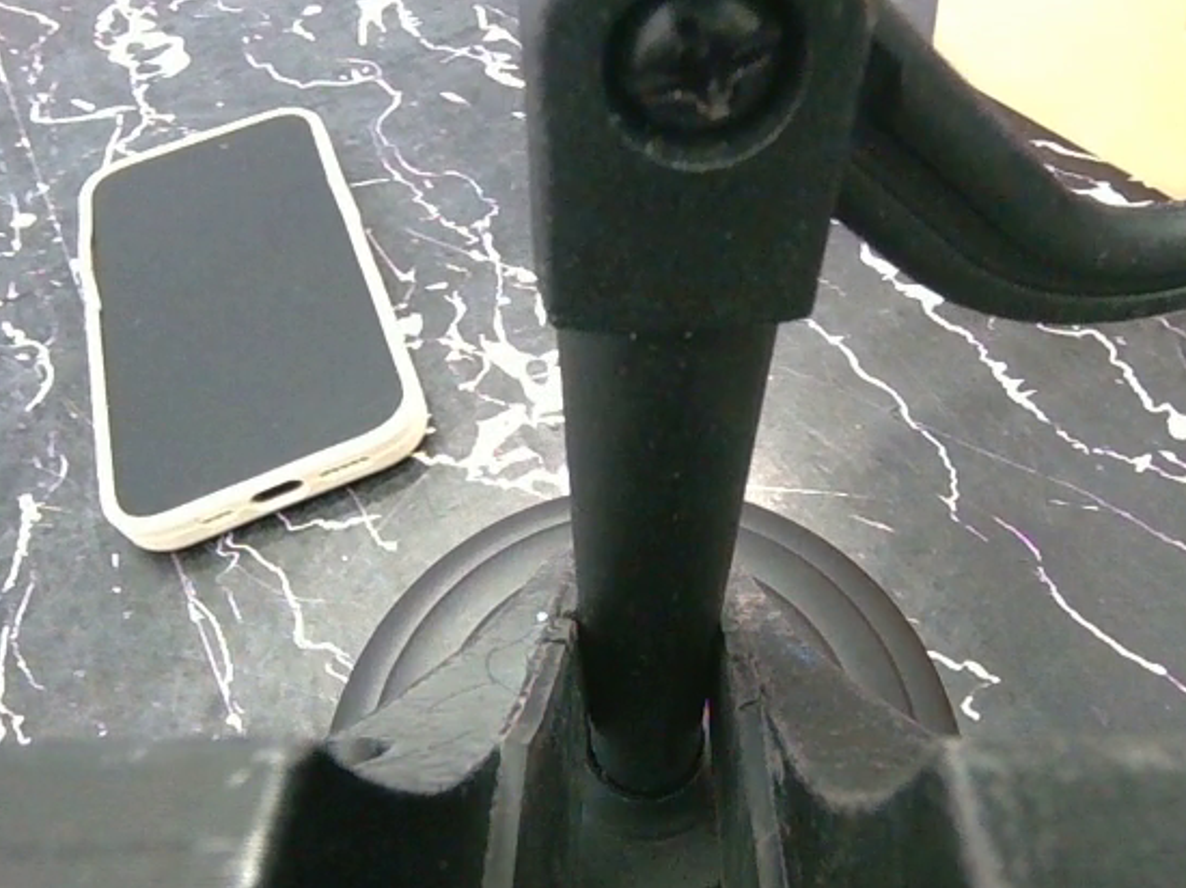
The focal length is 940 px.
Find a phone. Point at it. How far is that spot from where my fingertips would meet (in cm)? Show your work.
Where the fingertips would meet: pixel (651, 577), depth ~ 14.9 cm
Phone: pixel (255, 380), depth ~ 23.3 cm
Forward = object depth - fingertip depth = 23.3 - 14.9 = 8.4 cm
Right of the fingertips ~ -10.1 cm
Down from the fingertips ~ -3.9 cm
Distance = sqrt(forward**2 + right**2 + down**2) = sqrt(8.4**2 + (-10.1)**2 + (-3.9)**2) = 13.7 cm
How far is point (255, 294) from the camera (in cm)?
25.1
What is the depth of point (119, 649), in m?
0.201
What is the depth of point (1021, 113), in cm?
28.4
